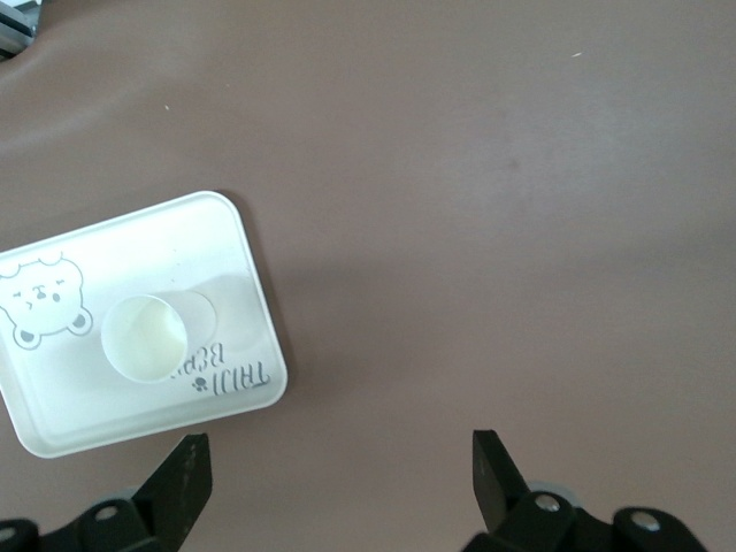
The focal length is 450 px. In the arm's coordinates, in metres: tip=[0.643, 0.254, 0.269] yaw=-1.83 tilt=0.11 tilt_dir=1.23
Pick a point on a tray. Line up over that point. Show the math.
Tray: pixel (70, 403)
Where the gripper would land: (389, 309)
Offset right in the picture ~ -0.344 m
Offset up in the picture ~ -0.106 m
Picture right, in the arm's axes = (cos(yaw), sin(yaw)) = (cos(-1.83), sin(-1.83)) = (-0.256, -0.967)
Picture up, in the arm's axes = (-sin(yaw), cos(yaw)) = (0.967, -0.256)
Move = offset right * picture right + offset up * picture up = -0.344 * (-0.256, -0.967) + (-0.106) * (0.967, -0.256) = (-0.014, 0.360) m
Target = tip + move = (0.643, 0.254) + (-0.014, 0.360) = (0.629, 0.614) m
Length of the move = sqrt((-0.014)**2 + 0.360**2) = 0.360 m
Lined up before the move (within 0.02 m)? 0.360 >= 0.02, so no
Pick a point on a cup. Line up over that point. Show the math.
Cup: pixel (152, 332)
Where the gripper would land: (389, 309)
Offset right in the picture ~ -0.235 m
Offset up in the picture ~ -0.023 m
Picture right, in the arm's axes = (cos(yaw), sin(yaw)) = (cos(-1.83), sin(-1.83)) = (-0.256, -0.967)
Picture up, in the arm's axes = (-sin(yaw), cos(yaw)) = (0.967, -0.256)
Move = offset right * picture right + offset up * picture up = -0.235 * (-0.256, -0.967) + (-0.023) * (0.967, -0.256) = (0.038, 0.233) m
Target = tip + move = (0.643, 0.254) + (0.038, 0.233) = (0.681, 0.487) m
Length of the move = sqrt(0.038**2 + 0.233**2) = 0.236 m
Lined up before the move (within 0.02 m)? 0.236 >= 0.02, so no
